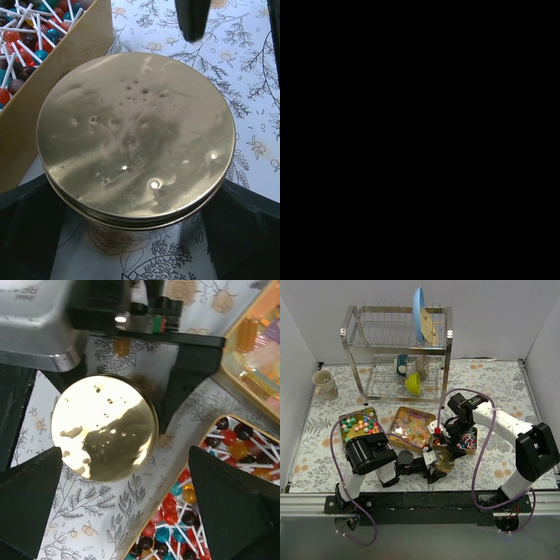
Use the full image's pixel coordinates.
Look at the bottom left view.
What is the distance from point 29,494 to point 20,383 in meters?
0.190

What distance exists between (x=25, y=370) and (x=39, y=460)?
0.565 ft

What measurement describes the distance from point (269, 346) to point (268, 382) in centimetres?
3.0

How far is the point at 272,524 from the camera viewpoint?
0.066 metres

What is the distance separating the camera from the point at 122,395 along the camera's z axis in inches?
6.49

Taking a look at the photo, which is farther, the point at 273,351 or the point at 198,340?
the point at 273,351

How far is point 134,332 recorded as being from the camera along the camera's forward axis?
118 mm

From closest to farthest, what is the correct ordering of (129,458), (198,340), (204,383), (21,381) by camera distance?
1. (198,340)
2. (129,458)
3. (204,383)
4. (21,381)

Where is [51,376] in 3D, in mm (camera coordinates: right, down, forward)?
(-69, -35, 176)

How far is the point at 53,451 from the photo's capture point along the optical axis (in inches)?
5.18

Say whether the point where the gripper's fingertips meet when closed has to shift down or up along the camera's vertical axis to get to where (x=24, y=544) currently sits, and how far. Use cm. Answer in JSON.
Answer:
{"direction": "down", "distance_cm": 3.2}

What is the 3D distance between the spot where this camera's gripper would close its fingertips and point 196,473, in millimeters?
46

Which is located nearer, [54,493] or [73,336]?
[73,336]

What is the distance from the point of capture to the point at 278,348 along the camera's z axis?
195 millimetres

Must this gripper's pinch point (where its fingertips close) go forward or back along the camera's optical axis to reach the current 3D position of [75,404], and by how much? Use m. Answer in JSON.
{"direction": "forward", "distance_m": 0.022}

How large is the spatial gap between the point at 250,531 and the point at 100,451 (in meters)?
0.115

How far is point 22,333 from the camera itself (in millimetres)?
65

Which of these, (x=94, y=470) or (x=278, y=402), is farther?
(x=278, y=402)

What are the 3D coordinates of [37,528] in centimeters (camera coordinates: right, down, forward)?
(-4.9, 5.2, 10.5)

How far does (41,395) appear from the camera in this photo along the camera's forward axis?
0.244 m

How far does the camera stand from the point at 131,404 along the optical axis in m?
0.164

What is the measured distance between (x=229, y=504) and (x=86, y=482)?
18.6 centimetres

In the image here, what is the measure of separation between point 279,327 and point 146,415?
0.444 feet

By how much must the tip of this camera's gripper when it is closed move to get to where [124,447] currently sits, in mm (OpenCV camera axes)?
(-1, -1, 18)

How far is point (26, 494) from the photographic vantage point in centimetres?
9.4

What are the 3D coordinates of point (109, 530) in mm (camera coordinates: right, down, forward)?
(-33, 122, 251)

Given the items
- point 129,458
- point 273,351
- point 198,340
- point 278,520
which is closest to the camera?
point 278,520
